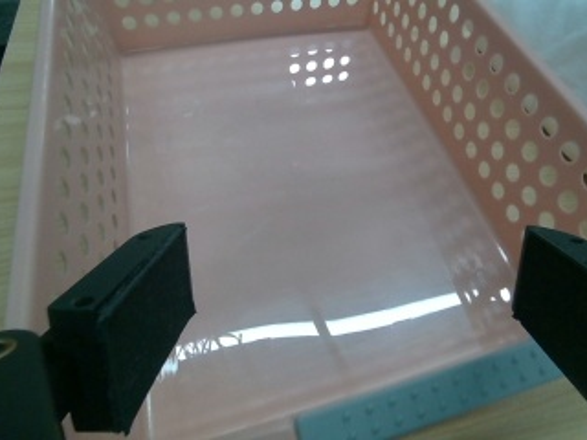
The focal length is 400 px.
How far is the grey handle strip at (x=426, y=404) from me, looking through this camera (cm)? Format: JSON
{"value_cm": 9.6}

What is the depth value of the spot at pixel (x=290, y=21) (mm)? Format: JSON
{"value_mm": 305}

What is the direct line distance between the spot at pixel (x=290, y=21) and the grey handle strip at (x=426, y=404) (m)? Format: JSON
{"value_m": 0.290}

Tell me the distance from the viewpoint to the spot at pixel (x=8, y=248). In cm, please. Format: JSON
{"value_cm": 21.5}

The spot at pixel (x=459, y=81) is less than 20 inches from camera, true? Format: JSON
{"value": true}

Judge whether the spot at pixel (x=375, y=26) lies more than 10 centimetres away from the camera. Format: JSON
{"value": true}

